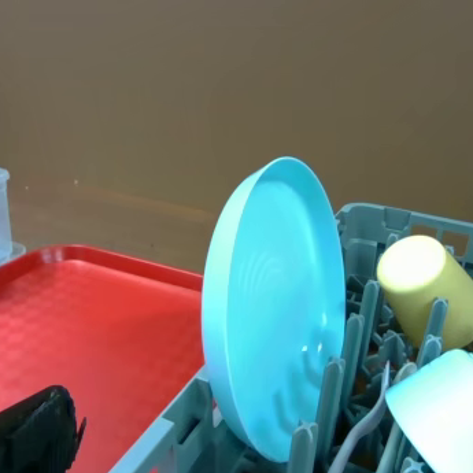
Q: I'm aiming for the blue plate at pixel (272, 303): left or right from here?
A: left
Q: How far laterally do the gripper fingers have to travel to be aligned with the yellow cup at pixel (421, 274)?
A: right by 9.8 centimetres
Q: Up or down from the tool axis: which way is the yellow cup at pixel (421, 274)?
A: down
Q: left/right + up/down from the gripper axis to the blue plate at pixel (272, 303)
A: left by 1.2 centimetres; down by 8.9 centimetres
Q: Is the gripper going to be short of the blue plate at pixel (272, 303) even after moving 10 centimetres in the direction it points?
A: yes
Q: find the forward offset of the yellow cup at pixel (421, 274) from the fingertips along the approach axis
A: 22.3 centimetres
